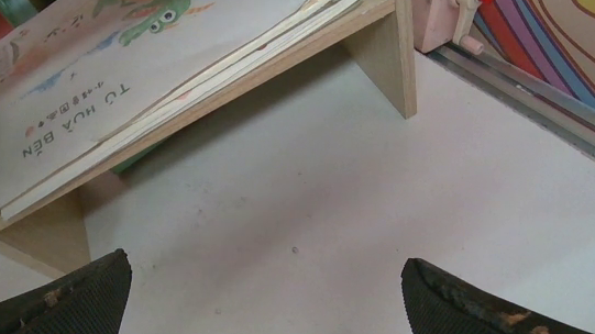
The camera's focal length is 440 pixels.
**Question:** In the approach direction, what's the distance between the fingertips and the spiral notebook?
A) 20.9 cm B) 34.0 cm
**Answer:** A

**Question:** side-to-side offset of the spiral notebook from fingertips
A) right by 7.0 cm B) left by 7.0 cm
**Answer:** B

